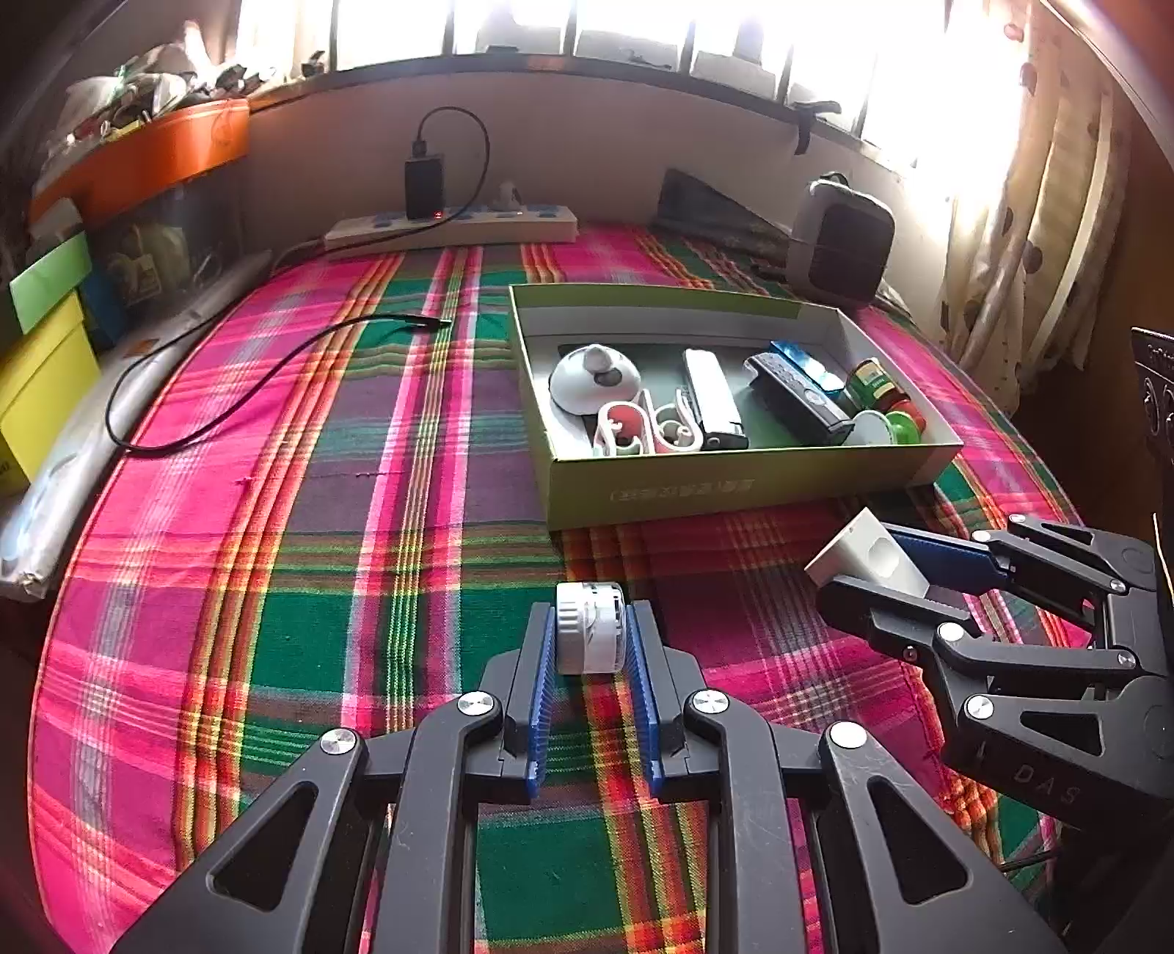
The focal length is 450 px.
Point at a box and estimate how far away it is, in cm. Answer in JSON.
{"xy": [585, 492], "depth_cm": 15.5}
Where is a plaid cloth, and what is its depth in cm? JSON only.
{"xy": [336, 561], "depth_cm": 14.9}
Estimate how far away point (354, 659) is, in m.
0.13
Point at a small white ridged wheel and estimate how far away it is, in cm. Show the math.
Location: (588, 610)
Edges: (591, 583), (592, 674)
Apparent size = sqrt((592 - 591)^2 + (674 - 583)^2) = 91 px
True size ≈ 2.4 cm
Depth = focal length * true size / apparent size = 450 * 2.4 / 91 = 11.9 cm
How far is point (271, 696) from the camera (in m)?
0.11
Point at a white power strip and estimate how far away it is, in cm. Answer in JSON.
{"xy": [536, 223], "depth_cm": 38.6}
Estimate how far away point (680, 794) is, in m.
0.07
